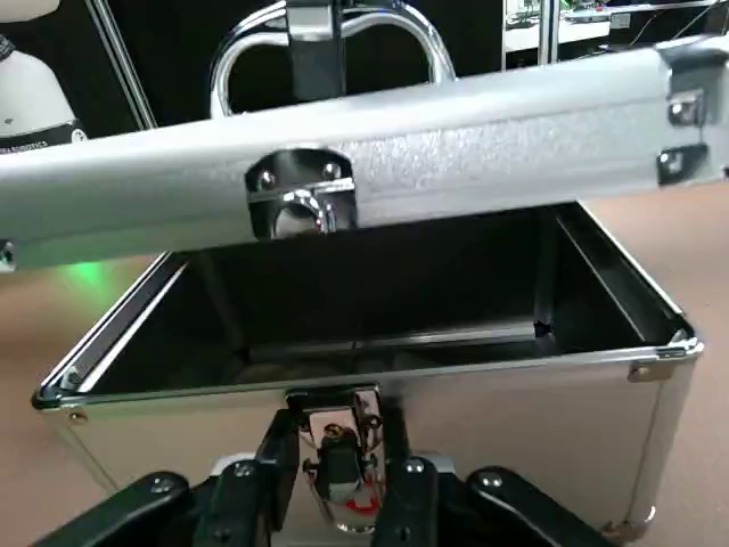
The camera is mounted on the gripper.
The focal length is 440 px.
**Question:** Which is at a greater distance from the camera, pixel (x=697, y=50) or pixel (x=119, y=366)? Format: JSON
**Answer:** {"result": "pixel (x=119, y=366)"}

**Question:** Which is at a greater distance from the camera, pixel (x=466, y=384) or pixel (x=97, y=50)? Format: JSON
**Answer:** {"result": "pixel (x=97, y=50)"}

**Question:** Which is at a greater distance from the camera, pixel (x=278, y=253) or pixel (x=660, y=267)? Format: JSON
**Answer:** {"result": "pixel (x=660, y=267)"}

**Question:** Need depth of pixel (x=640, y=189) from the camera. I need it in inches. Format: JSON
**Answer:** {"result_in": 5.3}

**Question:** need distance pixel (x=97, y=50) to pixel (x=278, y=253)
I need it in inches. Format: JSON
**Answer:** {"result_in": 43.8}

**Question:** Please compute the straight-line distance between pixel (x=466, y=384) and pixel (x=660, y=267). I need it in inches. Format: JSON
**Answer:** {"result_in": 12.6}

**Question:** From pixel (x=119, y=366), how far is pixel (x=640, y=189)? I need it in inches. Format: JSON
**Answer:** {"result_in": 8.8}

